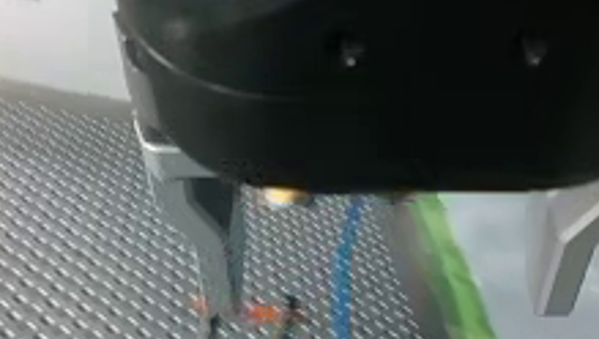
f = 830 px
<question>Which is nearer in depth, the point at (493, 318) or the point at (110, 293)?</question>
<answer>The point at (110, 293)</answer>
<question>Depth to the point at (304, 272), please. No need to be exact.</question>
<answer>66 centimetres</answer>
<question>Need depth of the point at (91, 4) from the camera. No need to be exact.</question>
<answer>130 centimetres</answer>
